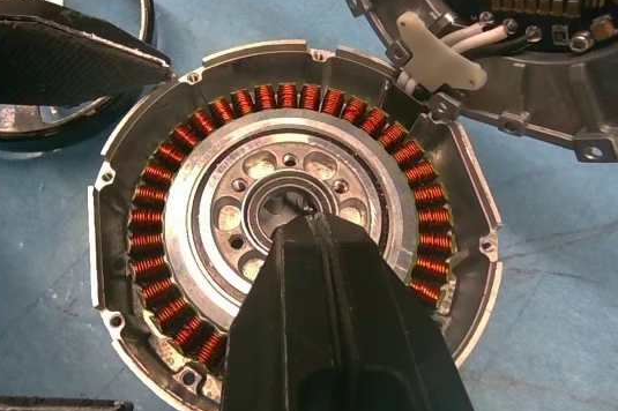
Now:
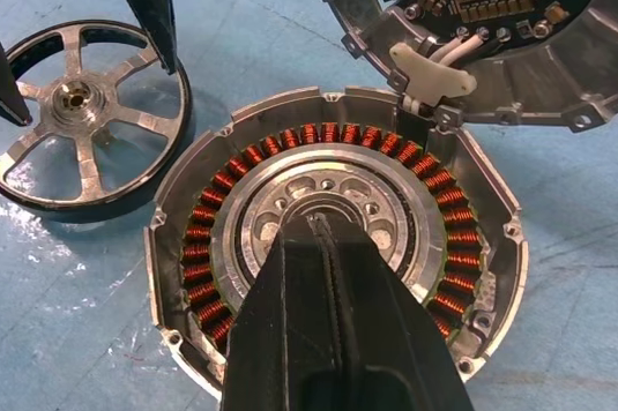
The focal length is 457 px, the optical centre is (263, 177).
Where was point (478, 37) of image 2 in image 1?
[504, 29]
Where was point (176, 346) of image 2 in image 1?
[116, 330]
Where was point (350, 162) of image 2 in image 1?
[330, 138]
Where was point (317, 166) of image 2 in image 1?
[294, 137]
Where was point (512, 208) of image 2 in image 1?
[492, 221]
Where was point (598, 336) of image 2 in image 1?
[535, 341]
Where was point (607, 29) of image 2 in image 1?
out of view
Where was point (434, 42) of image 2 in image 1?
[451, 21]
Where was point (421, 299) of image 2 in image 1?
hidden
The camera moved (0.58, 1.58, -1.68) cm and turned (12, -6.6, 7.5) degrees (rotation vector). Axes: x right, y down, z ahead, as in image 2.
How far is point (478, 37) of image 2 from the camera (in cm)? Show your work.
In image 1: (504, 29)
Lens distortion: small
Without the rotation = (504, 29) rotated by (-12, 6.6, -7.5) degrees = (545, 90)
Disparity in x = 545 - 478 = 67 px
Pixels from centre = 545 - 263 = 282 px
Depth = (focal length × move right - pixels from centre × move ahead) / disparity = (457 × 0.58 - 282 × (-1.68)) / 67 = (265.06 - (-473.76)) / 67 = 738.82 / 67 = 11.0 cm
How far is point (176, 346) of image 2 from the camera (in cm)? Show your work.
In image 1: (116, 330)
Lens distortion: small
Without the rotation = (116, 330) rotated by (-12, 6.6, -7.5) degrees = (189, 456)
Disparity in y = 456 - 346 = 110 px
Pixels from centre = 456 - 177 = 279 px
Depth = (focal length × move down - pixels from centre × move ahead) / disparity = (457 × 1.58 - 279 × (-1.68)) / 110 = (722.06 - (-468.72)) / 110 = 1190.78 / 110 = 10.8 cm
